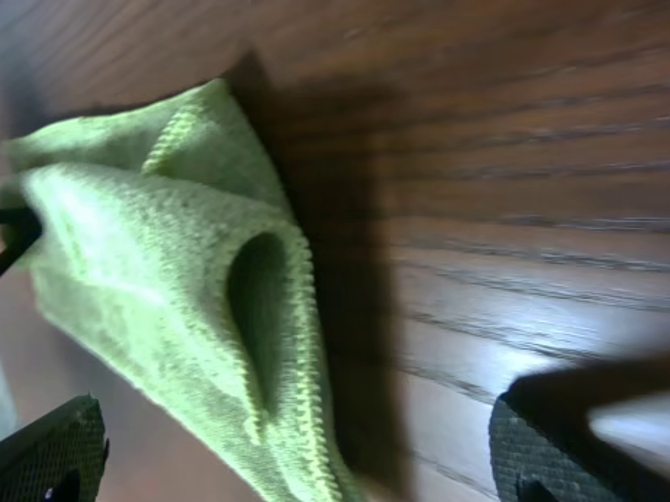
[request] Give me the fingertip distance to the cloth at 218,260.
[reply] 4.0 centimeters
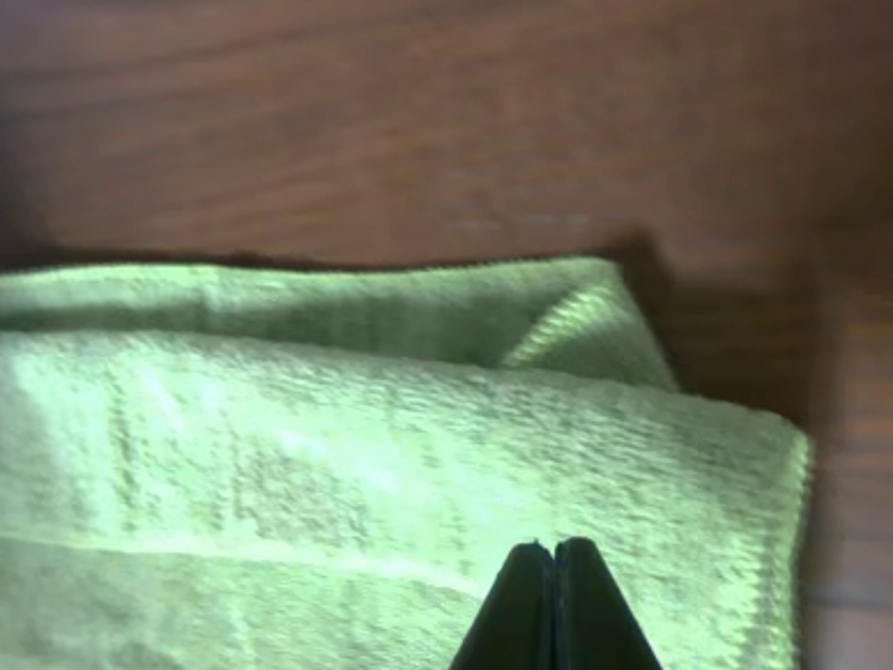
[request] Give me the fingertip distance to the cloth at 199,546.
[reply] 14.0 centimeters
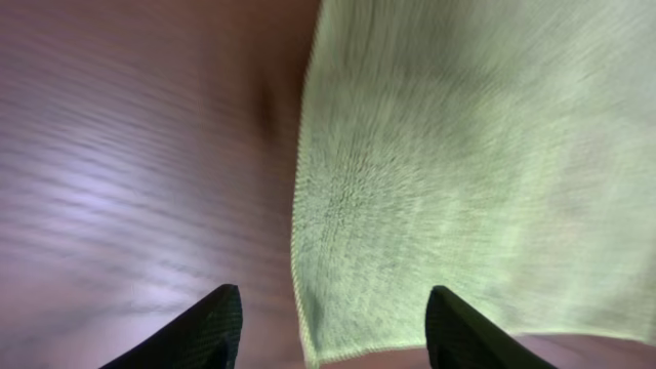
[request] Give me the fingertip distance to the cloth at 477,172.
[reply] 12.7 centimeters
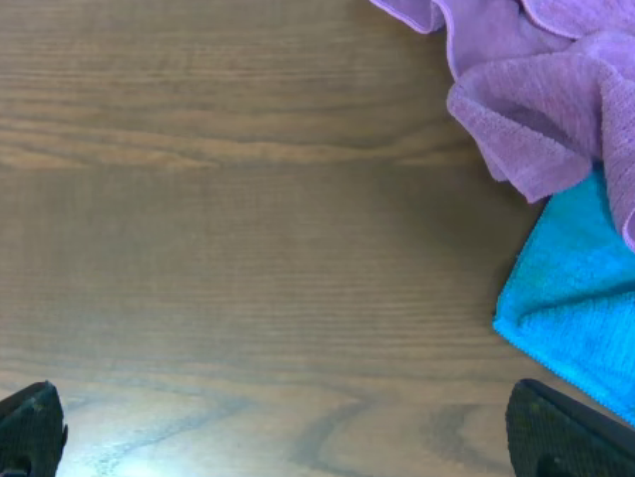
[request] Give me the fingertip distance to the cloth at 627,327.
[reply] 32.0 centimeters
